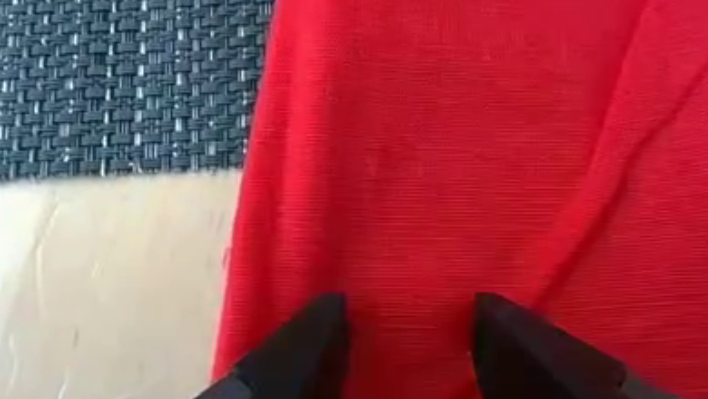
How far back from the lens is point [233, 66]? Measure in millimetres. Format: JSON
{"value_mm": 124}
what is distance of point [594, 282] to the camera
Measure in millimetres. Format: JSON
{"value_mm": 108}
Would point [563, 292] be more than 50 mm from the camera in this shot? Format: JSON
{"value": true}
